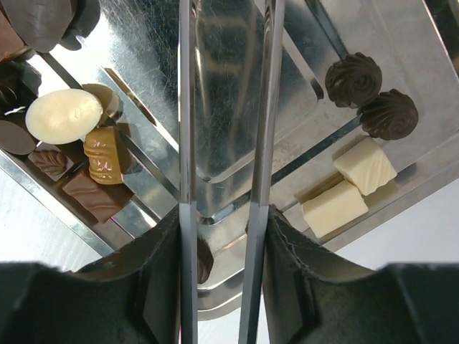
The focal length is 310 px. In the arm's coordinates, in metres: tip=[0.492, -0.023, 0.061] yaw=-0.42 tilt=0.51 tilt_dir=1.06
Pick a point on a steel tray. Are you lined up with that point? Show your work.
Steel tray: at (419, 50)
Going straight down, the gripper lands at: (219, 171)
Error right in the image ≈ 0.109 m
Error up in the image ≈ 0.072 m
Image right, in the arm's axes = (cos(yaw), sin(yaw)) = (cos(-0.42), sin(-0.42)) = (0.913, -0.408)
Image up, in the arm's axes = (-sin(yaw), cos(yaw)) = (0.408, 0.913)
Move = error right × image right + error up × image up = 0.109 × (0.913, -0.408) + 0.072 × (0.408, 0.913) = (0.129, 0.021) m
New position = tip + move = (0.492, -0.023) + (0.129, 0.021) = (0.621, -0.002) m
Length of the move = √(0.129² + 0.021²) = 0.131 m
Lined up (within 0.02 m)? 0.131 ≥ 0.02, so no
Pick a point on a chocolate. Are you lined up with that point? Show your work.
Chocolate: at (63, 115)
Going straight down, the gripper lands at: (219, 171)
Error right in the image ≈ -0.083 m
Error up in the image ≈ 0.039 m
Image right, in the arm's axes = (cos(yaw), sin(yaw)) = (cos(-0.42), sin(-0.42)) = (0.913, -0.408)
Image up, in the arm's axes = (-sin(yaw), cos(yaw)) = (0.408, 0.913)
Move = error right × image right + error up × image up = -0.083 × (0.913, -0.408) + 0.039 × (0.408, 0.913) = (-0.060, 0.069) m
New position = tip + move = (0.492, -0.023) + (-0.060, 0.069) = (0.432, 0.046) m
Length of the move = √((-0.060)² + 0.069²) = 0.091 m
Lined up (within 0.02 m)? 0.091 ≥ 0.02, so no
